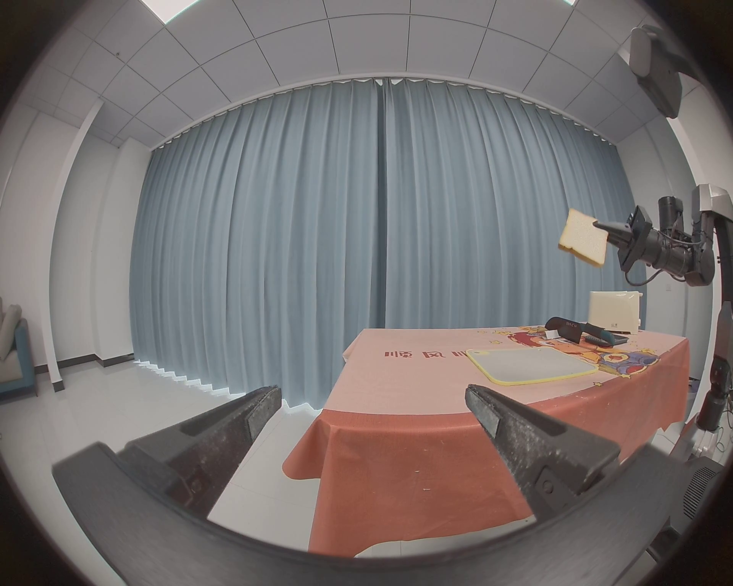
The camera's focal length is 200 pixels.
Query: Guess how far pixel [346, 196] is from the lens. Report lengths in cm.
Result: ~123.8cm
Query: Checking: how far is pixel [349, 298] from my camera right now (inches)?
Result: ~49.3in
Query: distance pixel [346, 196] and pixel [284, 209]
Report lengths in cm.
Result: ~46.0cm
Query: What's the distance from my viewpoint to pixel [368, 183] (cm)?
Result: ~123.1cm
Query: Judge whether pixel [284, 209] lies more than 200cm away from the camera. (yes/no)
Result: No
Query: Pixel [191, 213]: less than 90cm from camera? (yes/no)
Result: No
